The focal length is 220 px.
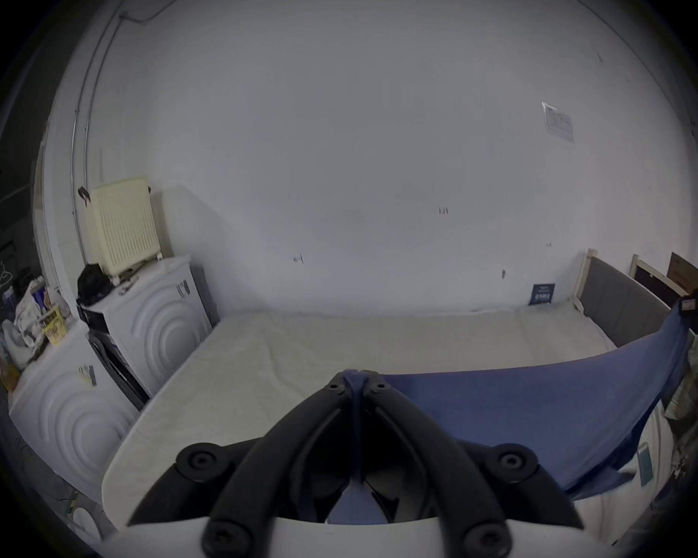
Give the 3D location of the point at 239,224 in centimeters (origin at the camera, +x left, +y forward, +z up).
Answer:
(53.6, 95.4, 26.9)

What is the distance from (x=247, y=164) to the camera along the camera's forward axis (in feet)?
2.719

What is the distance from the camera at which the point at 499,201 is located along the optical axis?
74.4 centimetres

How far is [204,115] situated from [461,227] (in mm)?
1368

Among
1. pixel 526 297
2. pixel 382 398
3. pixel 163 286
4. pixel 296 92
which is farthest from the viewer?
pixel 526 297

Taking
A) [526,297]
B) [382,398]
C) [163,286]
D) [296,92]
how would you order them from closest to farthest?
[382,398]
[296,92]
[163,286]
[526,297]

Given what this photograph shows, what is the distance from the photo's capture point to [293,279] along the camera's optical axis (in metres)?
1.031

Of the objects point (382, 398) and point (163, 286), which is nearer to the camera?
point (382, 398)

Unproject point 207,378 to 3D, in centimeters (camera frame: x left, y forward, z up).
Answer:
(51.4, 62.2, -36.0)

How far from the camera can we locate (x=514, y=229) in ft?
2.542

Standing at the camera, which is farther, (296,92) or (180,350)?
(180,350)

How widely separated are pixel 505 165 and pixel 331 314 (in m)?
1.072

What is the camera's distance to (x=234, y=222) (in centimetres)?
95.4

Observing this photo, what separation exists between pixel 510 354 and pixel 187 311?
4.804ft

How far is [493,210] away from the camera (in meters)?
0.764

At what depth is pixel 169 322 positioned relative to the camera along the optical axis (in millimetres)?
775

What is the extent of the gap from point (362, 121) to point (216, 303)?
49.87 inches

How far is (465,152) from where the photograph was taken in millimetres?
690

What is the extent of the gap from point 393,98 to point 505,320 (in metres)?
1.067

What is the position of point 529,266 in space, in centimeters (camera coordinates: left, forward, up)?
(-89.7, 82.6, 6.0)

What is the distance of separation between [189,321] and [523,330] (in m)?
1.602

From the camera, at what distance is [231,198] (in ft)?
2.965

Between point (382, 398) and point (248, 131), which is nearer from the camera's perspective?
point (382, 398)
